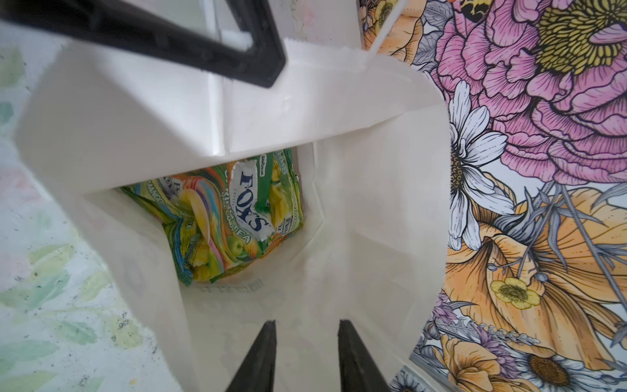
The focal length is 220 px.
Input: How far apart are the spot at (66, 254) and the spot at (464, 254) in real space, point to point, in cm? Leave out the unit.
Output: 62.7
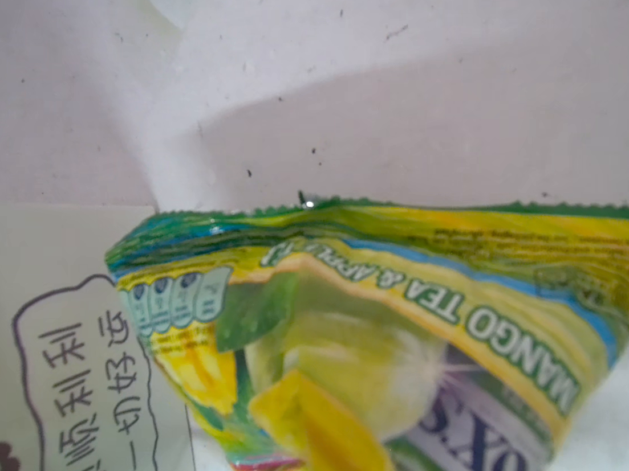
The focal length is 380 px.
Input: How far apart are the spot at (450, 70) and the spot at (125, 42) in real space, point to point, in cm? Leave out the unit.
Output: 12.4
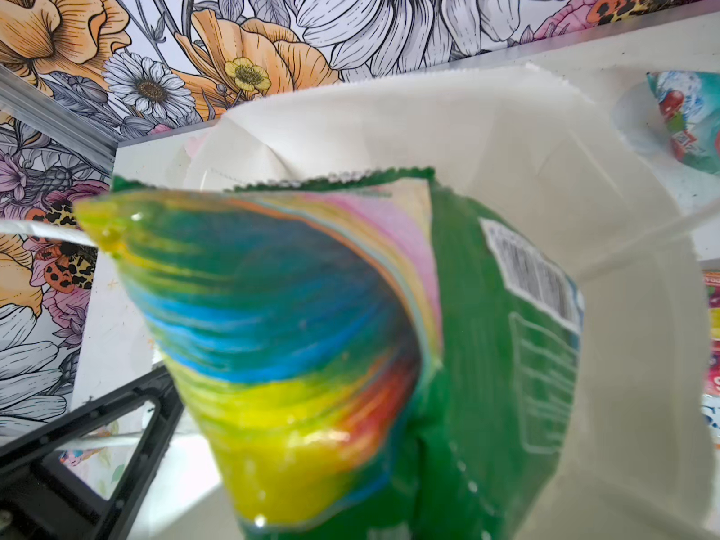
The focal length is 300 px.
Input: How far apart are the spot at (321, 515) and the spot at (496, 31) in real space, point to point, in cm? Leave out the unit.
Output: 52.0
